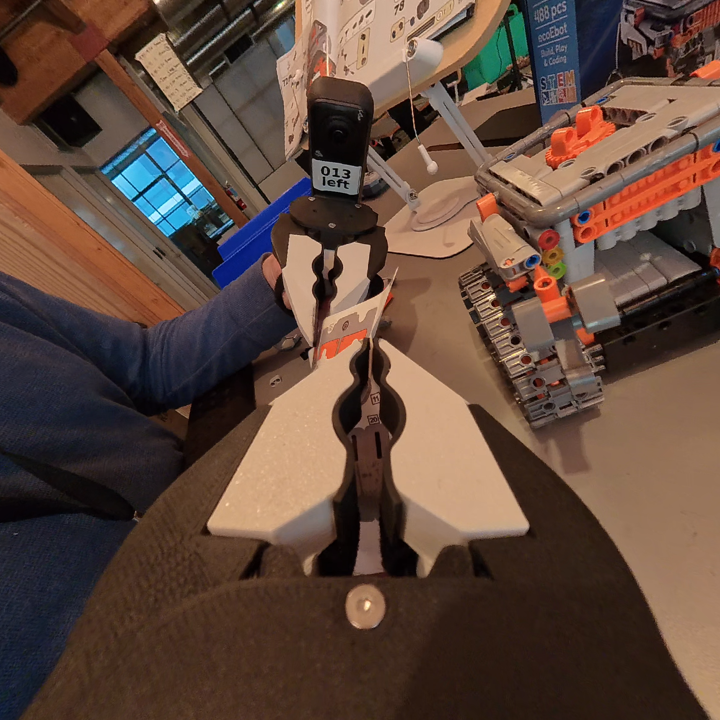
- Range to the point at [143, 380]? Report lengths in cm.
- 42.2 centimetres
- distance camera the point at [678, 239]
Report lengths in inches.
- 6.9 inches
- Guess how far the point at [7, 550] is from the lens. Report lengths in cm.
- 19.9 centimetres
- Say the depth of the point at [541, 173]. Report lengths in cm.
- 16.0 centimetres
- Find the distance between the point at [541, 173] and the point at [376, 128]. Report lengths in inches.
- 195.2 inches
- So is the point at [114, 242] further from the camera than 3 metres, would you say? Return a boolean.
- True
